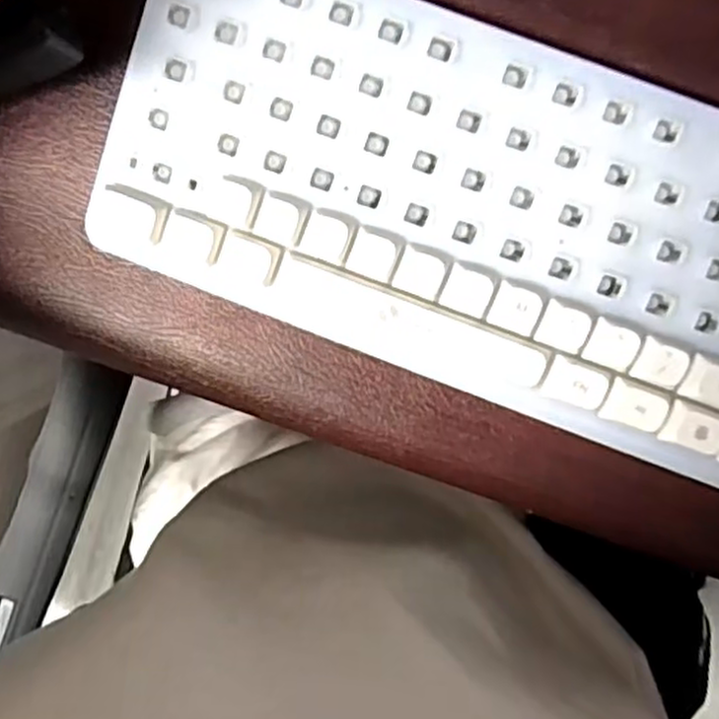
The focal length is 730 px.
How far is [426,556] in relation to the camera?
0.34 metres

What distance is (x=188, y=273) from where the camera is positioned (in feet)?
0.91

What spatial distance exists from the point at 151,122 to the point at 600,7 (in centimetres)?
17.7

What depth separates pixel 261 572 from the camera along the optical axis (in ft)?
0.96

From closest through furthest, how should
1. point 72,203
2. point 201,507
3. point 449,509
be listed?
point 72,203, point 201,507, point 449,509

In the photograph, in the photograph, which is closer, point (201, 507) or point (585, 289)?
point (585, 289)

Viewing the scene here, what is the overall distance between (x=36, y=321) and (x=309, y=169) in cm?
13.5

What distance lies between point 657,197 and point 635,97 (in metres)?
0.04

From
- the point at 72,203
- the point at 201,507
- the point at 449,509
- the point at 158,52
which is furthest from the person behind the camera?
the point at 449,509

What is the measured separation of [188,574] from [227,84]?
0.18 m

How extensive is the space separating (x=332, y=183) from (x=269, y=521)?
0.16 m

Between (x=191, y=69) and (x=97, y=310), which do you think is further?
(x=97, y=310)

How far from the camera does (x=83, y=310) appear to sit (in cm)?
29.9

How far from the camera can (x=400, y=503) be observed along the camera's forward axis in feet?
1.24

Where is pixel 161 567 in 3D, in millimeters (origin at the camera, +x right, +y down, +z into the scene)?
(-76, 79, 279)

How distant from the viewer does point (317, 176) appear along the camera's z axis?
0.27 meters

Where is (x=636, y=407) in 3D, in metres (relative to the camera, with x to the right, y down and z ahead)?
(0.101, 0.017, 0.280)

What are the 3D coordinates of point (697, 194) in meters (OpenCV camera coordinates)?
(0.120, -0.060, 0.269)

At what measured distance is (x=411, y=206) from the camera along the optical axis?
0.893ft

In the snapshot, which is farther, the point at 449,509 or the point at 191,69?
the point at 449,509

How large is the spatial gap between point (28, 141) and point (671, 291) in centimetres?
26.0

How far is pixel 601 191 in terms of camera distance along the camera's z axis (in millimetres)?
268

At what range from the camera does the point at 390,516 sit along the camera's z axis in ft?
1.19
